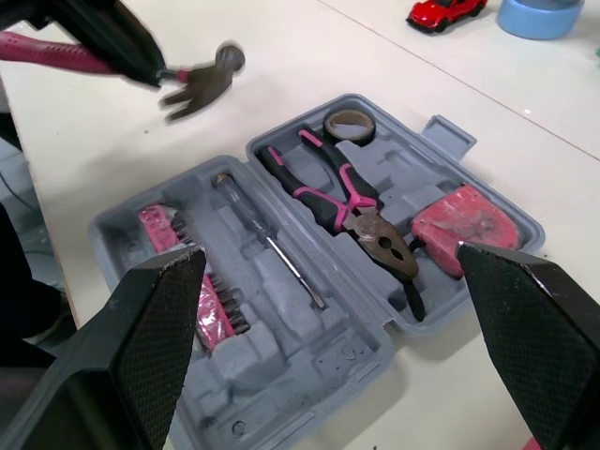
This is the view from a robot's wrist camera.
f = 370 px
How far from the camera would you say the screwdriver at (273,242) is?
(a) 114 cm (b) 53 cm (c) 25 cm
c
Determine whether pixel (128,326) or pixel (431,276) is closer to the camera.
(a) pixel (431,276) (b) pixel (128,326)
b
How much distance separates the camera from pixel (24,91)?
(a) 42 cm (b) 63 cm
a
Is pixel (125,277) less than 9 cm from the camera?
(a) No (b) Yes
b
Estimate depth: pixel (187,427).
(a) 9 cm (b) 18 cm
b
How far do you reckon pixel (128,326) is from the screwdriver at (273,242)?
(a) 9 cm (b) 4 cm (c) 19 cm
c
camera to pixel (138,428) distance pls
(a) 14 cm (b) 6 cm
b
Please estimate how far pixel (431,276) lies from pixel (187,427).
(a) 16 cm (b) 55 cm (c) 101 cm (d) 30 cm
a
